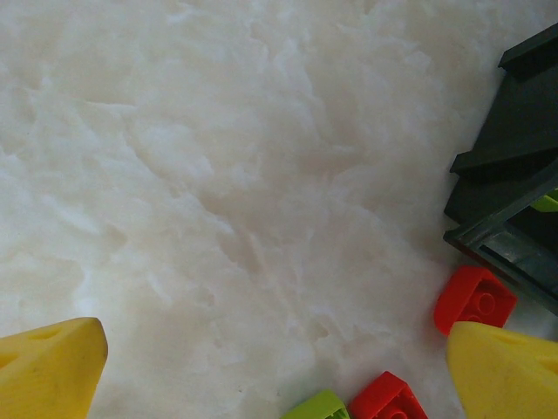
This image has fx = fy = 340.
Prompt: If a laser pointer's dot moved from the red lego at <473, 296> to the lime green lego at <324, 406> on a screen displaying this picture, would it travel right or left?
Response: left

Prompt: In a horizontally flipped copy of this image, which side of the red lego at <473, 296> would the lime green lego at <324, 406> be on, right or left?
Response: right

